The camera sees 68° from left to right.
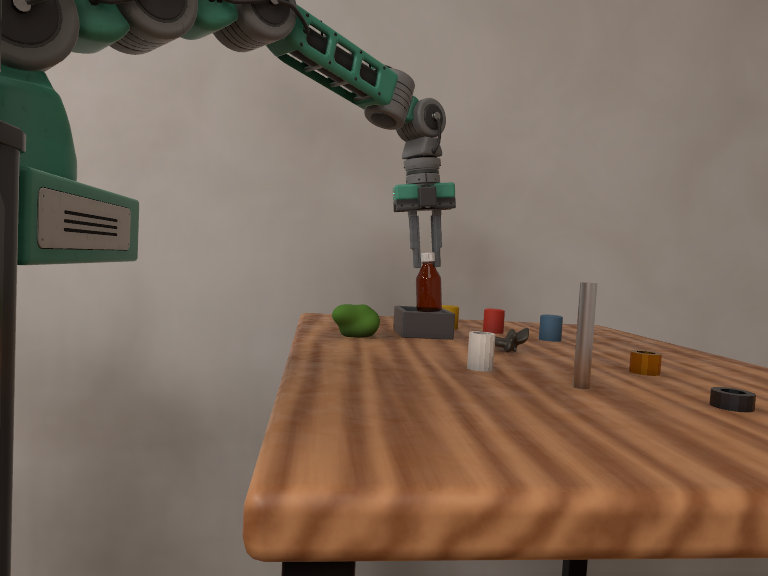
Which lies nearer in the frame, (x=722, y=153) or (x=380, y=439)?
(x=380, y=439)

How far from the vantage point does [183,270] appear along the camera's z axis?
1497 mm

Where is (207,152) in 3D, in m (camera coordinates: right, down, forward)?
(-0.459, -0.352, 1.487)

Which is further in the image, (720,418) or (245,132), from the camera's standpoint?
(245,132)

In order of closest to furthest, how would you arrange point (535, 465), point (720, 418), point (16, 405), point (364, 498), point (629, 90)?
1. point (364, 498)
2. point (535, 465)
3. point (720, 418)
4. point (16, 405)
5. point (629, 90)

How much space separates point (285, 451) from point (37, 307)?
1321 millimetres

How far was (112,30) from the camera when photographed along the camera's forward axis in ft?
2.09

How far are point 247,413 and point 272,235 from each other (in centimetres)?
48.3

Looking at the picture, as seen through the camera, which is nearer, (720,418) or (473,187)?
(720,418)

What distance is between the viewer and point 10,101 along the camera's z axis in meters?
0.55

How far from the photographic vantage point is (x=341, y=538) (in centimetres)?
35.6

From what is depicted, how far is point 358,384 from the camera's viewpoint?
65.7cm

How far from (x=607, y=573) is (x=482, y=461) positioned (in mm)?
1562

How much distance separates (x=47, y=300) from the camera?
1.46 metres

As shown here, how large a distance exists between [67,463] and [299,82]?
1167 mm

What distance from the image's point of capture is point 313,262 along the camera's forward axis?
5.033 feet

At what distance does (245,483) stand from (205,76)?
1081 millimetres

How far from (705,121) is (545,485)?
5.293 ft

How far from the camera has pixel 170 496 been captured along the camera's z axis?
5.010ft

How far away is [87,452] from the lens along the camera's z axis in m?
1.50

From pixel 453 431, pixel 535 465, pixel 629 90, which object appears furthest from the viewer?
pixel 629 90

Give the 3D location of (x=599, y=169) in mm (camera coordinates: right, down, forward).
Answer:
(607, -334, 1610)

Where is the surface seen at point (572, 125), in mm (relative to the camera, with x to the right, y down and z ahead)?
(526, -453, 1594)
